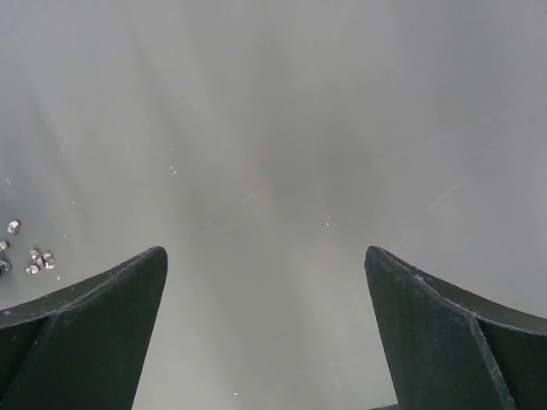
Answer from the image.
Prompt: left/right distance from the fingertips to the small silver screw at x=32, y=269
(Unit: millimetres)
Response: Left by 236 millimetres.

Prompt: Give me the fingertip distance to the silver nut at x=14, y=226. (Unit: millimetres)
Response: 311 millimetres.

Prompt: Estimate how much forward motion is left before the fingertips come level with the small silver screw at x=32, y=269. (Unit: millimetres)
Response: 86 millimetres.

